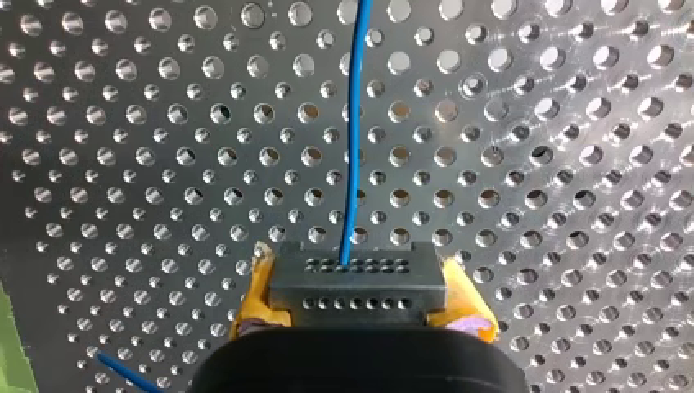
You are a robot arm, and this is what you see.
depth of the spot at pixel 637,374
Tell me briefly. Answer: The spot at pixel 637,374 sits 255 mm from the camera.
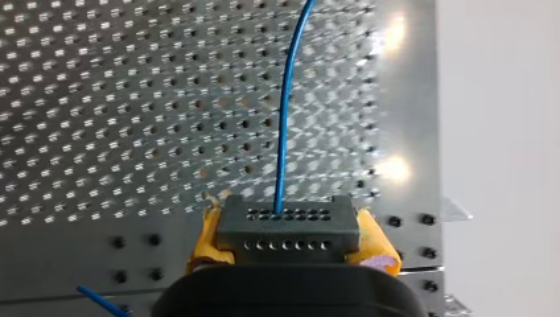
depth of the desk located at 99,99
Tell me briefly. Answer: The desk located at 99,99 sits 340 mm from the camera.
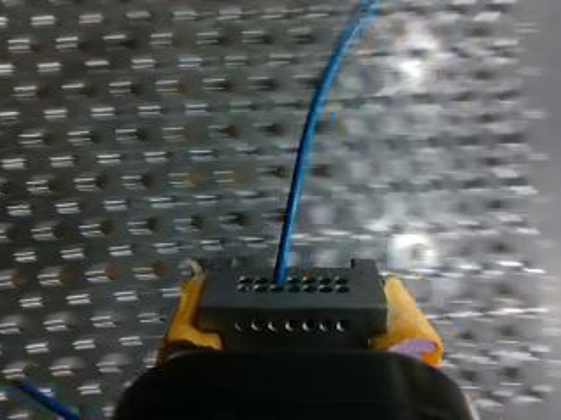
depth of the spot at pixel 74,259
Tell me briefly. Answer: The spot at pixel 74,259 sits 229 mm from the camera.
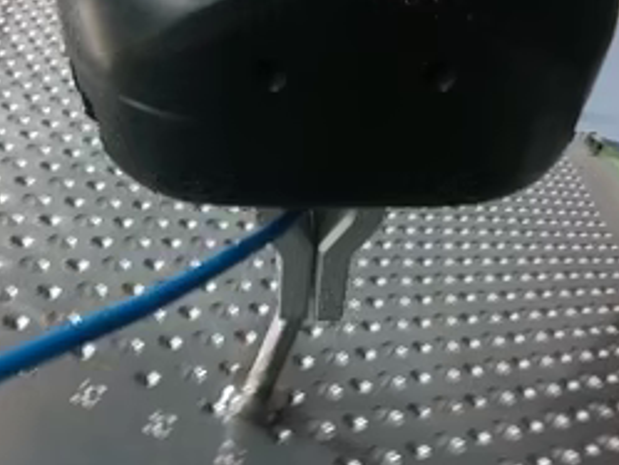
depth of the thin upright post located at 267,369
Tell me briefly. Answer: The thin upright post located at 267,369 sits 206 mm from the camera.
